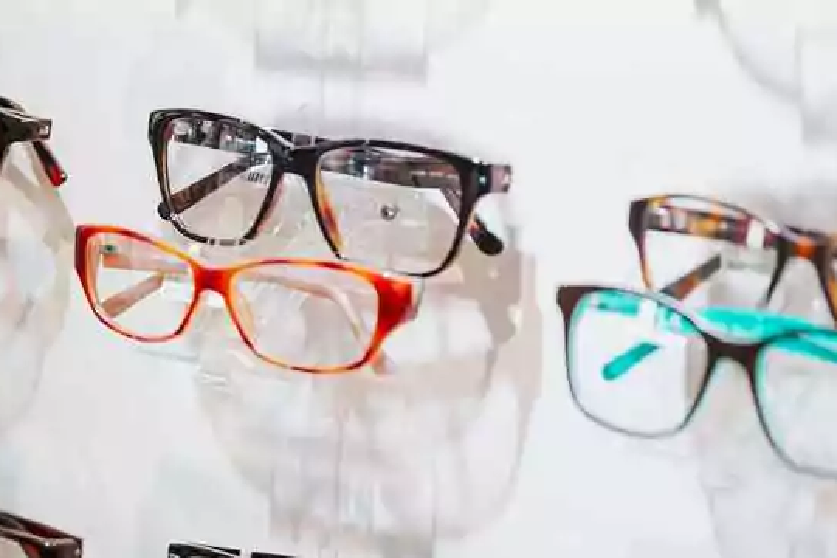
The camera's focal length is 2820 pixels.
From the viewpoint of this shot, is the black framed eyeglasses @ (341, 188) under 2 meters away?
(A) Yes
(B) No
A
Quick one: depth of the brown framed eyeglasses @ (250, 292)?
(A) 0.67 meters
(B) 1.69 meters
(C) 1.06 meters
C
the camera and the eyeglass temple arm @ (836, 357) less than 1.5 meters apart?
(A) Yes
(B) No
A
Estimate depth: the spot at (490, 518).
(A) 0.37 meters
(B) 1.72 meters
(C) 1.03 meters
(D) 0.62 meters
C
what depth is the spot at (668, 403) at
(A) 1.50 meters
(B) 0.98 meters
B
